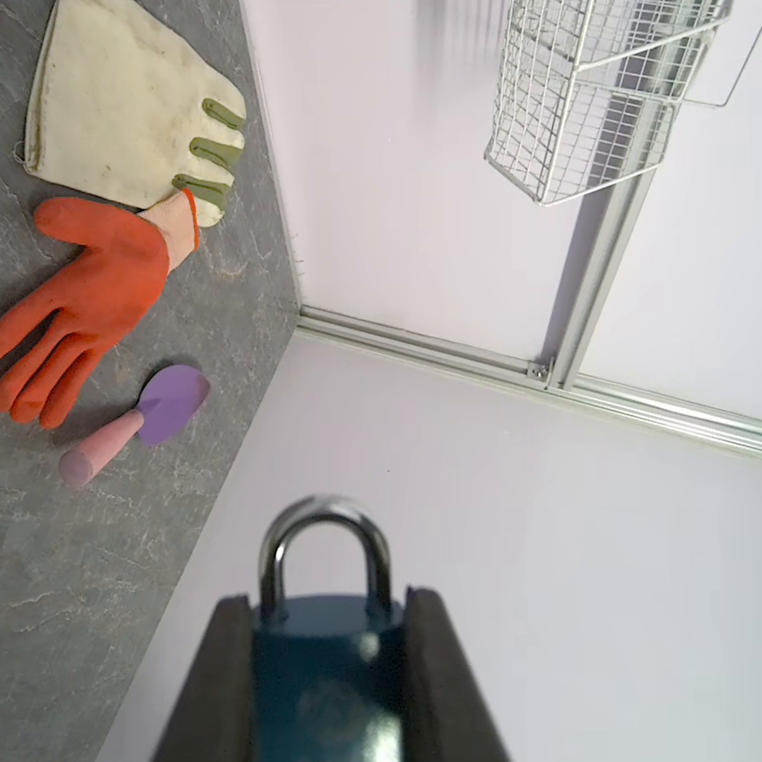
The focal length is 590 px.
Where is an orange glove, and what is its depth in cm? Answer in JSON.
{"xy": [103, 291], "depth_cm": 42.4}
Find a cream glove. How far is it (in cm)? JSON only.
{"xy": [132, 117], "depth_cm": 43.6}
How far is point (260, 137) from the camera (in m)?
0.656
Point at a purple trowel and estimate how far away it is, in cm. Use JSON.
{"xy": [178, 389], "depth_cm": 57.5}
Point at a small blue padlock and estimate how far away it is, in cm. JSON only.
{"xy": [329, 640], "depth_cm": 8.5}
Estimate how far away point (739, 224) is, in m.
0.573
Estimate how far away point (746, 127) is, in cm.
50.2
